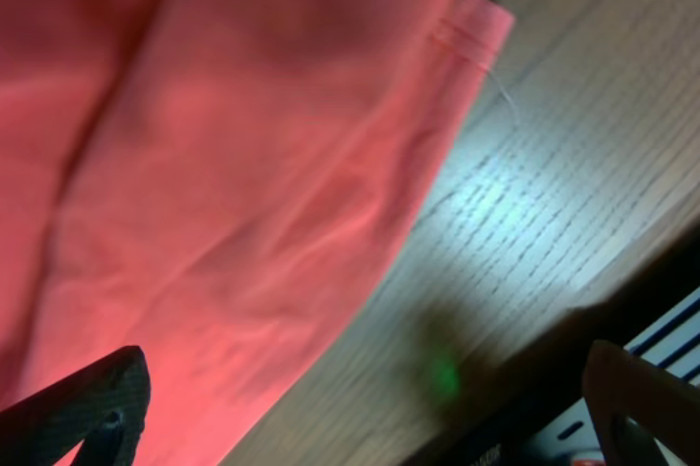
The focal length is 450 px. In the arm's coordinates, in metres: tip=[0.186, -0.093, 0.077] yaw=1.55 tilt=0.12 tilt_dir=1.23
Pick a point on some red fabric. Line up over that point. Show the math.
Red fabric: at (194, 123)
Going straight down, the gripper lands at: (337, 200)
Gap right in the image ≈ -0.051 m
Gap up in the image ≈ 0.033 m
Image right, in the arm's axes = (cos(yaw), sin(yaw)) = (cos(1.55), sin(1.55)) = (0.021, 1.000)
Image up, in the arm's axes = (-sin(yaw), cos(yaw)) = (-1.000, 0.021)
Move = gap right × image right + gap up × image up = -0.051 × (0.021, 1.000) + 0.033 × (-1.000, 0.021) = (-0.034, -0.050) m
Target = tip + move = (0.186, -0.093) + (-0.034, -0.050) = (0.152, -0.143) m
Distance to move = √((-0.034)² + (-0.050)²) = 0.060 m
Lined up before moving (within 0.02 m)? 0.060 ≥ 0.02, so no
